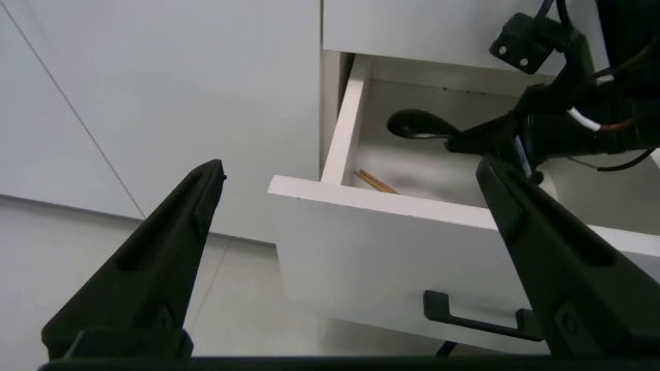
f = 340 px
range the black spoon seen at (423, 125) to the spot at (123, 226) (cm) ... 75
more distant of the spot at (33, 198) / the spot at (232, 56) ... spot at (33, 198)
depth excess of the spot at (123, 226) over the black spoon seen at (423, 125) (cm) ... 43
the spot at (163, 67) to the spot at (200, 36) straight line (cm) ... 7
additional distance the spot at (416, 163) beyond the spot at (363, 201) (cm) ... 25
